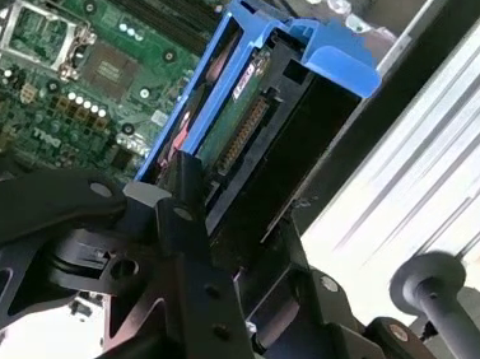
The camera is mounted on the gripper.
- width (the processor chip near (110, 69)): 1.6 inches
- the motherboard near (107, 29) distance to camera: 16.4 inches
